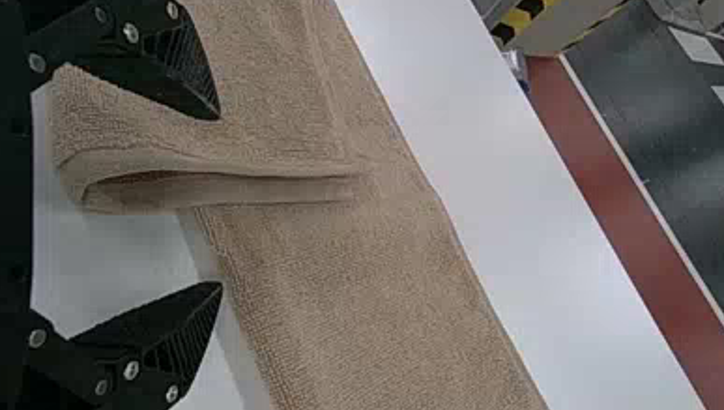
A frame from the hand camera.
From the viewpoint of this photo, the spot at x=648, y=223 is 242.8 centimetres away.
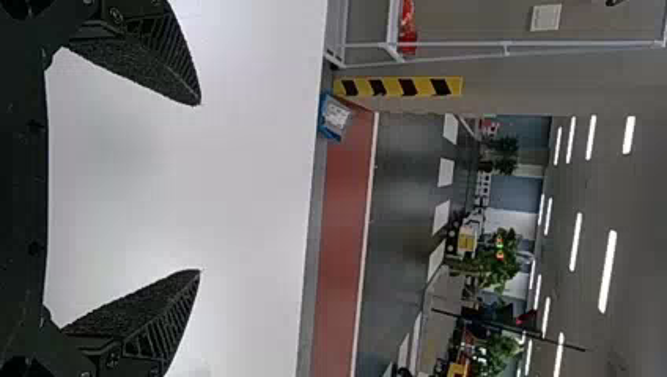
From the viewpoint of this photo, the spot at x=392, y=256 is 418.2 centimetres away.
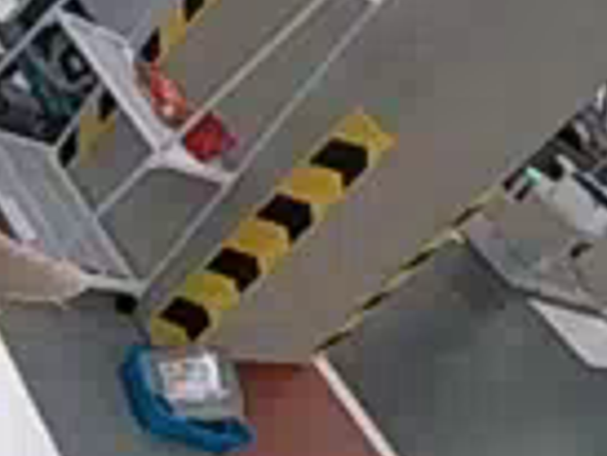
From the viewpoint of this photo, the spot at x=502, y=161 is 282.1 centimetres away.
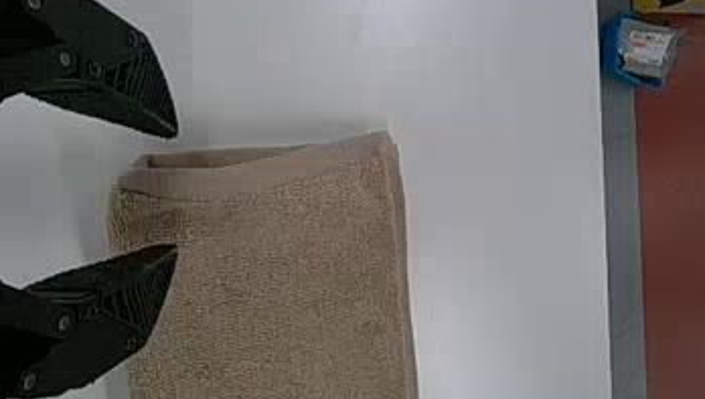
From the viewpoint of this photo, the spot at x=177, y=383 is 21.9 centimetres away.
